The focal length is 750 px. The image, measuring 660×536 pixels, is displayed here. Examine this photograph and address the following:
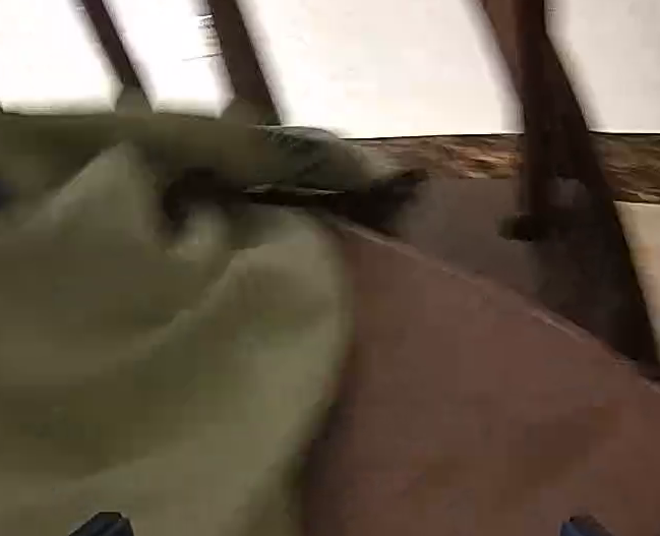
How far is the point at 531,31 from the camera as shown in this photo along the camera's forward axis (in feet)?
1.12

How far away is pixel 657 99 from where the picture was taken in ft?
3.77

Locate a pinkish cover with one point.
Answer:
(482, 410)

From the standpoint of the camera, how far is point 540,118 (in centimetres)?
36.4

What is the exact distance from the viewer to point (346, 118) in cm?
154.6

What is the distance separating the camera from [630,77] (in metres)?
1.15

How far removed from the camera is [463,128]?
139.8 cm
